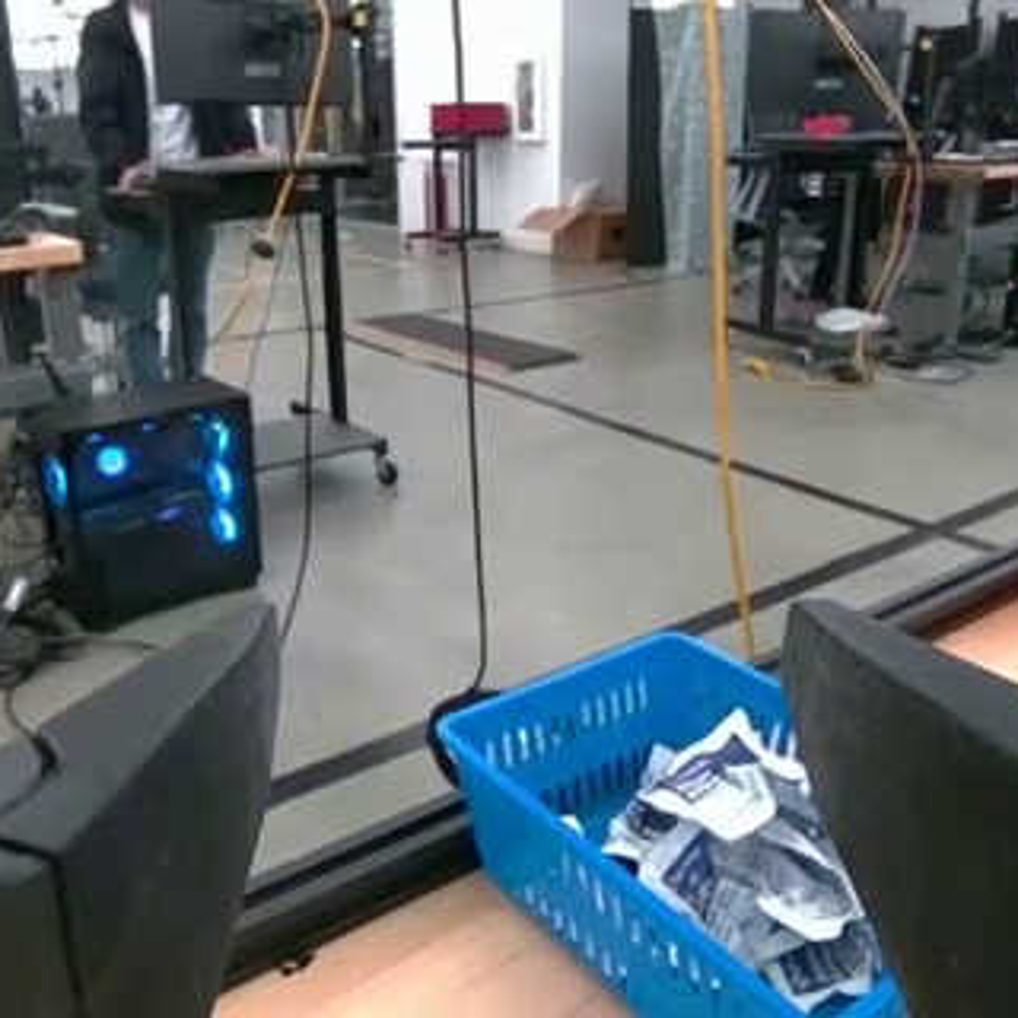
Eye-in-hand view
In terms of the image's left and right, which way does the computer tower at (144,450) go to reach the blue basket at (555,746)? Right
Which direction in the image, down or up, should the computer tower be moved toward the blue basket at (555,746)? Down
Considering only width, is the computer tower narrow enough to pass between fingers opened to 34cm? No
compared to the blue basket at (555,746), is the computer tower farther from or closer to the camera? Farther
